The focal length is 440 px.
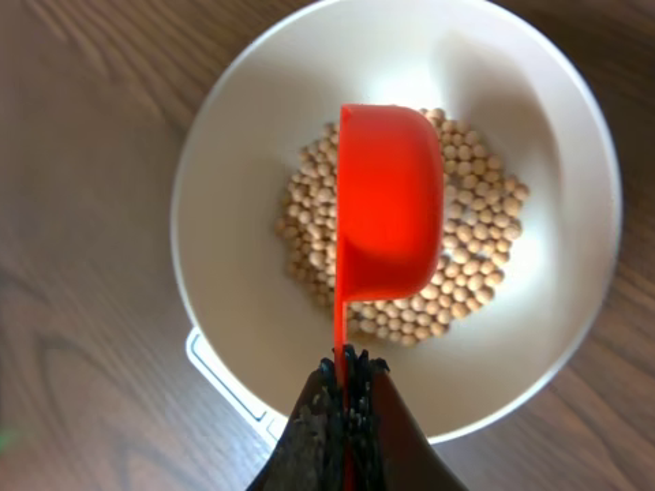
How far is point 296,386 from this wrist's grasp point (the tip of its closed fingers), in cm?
9.5

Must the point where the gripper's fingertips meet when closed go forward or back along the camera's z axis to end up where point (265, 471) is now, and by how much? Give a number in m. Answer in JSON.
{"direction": "back", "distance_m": 0.033}

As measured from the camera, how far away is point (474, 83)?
7.08 inches

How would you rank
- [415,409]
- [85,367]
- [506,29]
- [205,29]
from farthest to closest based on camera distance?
[85,367] → [205,29] → [415,409] → [506,29]

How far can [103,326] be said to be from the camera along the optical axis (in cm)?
34.5

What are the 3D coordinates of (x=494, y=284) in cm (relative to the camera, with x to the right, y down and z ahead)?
(7.5, 1.7, 19.7)

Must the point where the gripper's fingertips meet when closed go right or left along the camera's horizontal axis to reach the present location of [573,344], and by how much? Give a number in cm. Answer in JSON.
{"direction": "right", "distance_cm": 7.2}

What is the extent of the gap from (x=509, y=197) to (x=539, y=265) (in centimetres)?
3.4

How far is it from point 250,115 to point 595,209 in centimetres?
14.1

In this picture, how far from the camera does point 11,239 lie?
392 mm

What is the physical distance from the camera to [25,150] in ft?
1.27

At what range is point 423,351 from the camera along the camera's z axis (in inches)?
8.07

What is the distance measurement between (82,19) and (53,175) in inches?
5.16

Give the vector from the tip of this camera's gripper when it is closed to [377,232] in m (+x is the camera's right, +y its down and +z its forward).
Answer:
(0.009, -0.037, 0.002)

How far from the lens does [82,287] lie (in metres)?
0.36

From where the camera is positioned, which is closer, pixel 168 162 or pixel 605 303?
pixel 605 303

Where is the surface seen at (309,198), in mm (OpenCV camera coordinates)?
(-9, -25, 231)

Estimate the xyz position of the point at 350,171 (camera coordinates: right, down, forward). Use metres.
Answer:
(0.005, -0.017, 0.099)

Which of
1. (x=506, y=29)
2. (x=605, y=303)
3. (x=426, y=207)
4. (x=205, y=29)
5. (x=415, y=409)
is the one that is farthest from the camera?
(x=205, y=29)

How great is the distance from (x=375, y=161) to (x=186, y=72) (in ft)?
0.89

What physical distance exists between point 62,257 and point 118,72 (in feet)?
0.51

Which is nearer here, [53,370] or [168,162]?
[168,162]

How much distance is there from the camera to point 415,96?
0.20 metres

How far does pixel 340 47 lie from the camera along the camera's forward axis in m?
0.18

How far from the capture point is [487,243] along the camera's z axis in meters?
0.20

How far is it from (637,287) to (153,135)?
1.060 feet

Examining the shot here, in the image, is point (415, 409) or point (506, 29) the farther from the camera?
point (415, 409)
